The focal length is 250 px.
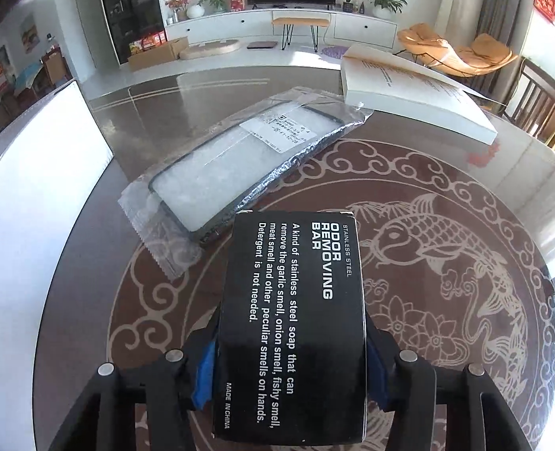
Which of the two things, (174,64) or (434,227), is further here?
(174,64)

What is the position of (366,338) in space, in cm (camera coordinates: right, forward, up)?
(3.2, 7.7, -4.0)

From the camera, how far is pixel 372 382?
64 millimetres

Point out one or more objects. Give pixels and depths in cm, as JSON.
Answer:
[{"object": "round fish-patterned table", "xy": [464, 251], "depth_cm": 12.8}, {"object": "black box", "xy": [293, 311], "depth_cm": 8.1}, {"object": "thick white booklet", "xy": [412, 92], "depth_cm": 20.8}]

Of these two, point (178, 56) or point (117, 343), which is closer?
point (117, 343)

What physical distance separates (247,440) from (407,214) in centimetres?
15.3

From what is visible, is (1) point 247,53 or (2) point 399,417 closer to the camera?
(2) point 399,417

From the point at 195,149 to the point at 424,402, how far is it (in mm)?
200

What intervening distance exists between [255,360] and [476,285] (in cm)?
14.0

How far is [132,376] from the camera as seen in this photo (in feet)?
0.194

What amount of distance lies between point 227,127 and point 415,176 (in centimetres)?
15.9

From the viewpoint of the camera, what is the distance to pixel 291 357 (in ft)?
0.238

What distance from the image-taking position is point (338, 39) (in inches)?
71.61

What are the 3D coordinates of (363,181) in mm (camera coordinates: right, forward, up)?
(59, 161, 31)

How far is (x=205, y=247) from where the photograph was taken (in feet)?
0.446

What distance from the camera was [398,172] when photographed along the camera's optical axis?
166 mm

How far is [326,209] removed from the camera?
148mm

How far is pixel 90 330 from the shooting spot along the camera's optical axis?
0.107 m
